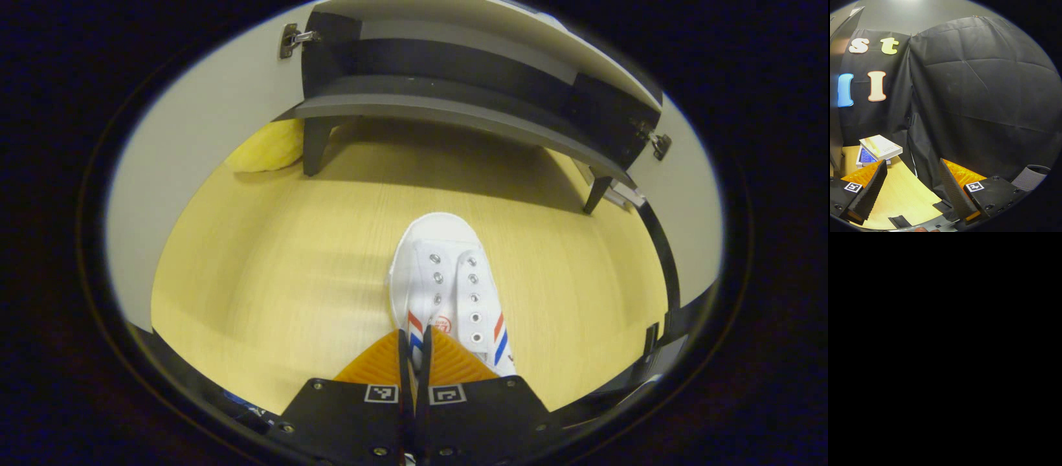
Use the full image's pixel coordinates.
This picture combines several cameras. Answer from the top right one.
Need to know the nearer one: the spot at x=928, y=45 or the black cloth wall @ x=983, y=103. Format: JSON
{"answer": "black cloth wall @ x=983, y=103"}
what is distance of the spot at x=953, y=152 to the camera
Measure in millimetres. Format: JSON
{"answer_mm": 691}
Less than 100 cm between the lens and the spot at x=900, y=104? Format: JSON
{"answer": true}
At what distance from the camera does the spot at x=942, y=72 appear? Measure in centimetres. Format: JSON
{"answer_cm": 63.1}
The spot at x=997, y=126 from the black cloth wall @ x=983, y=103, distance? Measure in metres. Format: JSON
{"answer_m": 0.159}
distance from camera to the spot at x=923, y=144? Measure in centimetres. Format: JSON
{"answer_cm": 84.2}
